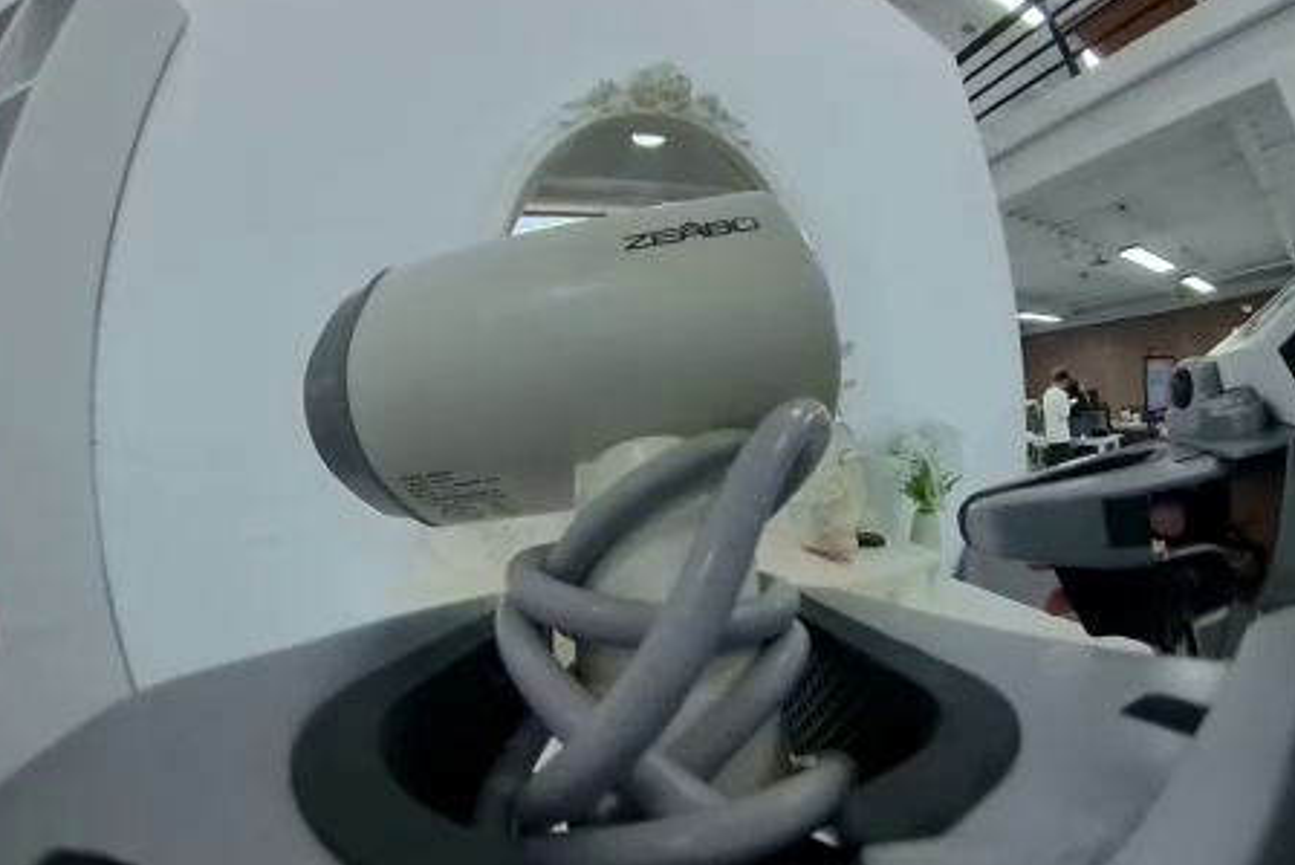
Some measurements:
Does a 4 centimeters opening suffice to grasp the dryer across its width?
Nope.

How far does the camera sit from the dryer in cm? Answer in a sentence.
The dryer lies at roughly 9.5 centimeters from the camera.

